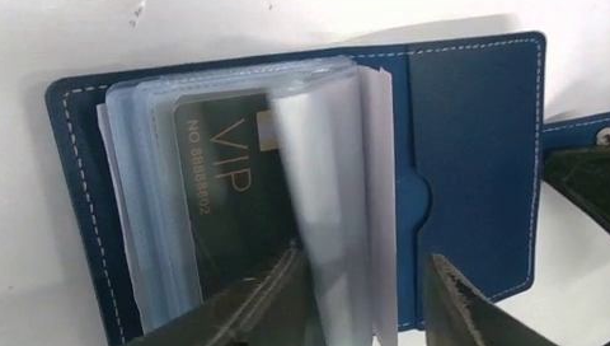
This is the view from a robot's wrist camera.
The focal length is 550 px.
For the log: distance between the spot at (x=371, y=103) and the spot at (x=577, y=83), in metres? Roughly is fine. 0.13 metres
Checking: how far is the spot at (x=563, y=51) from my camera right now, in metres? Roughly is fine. 0.22 metres
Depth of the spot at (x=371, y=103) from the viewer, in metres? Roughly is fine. 0.15 metres
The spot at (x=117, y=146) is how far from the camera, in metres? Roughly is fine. 0.14 metres
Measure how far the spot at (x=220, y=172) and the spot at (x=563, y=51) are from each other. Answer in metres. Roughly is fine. 0.16 metres
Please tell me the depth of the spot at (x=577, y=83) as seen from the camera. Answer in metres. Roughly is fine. 0.23 metres
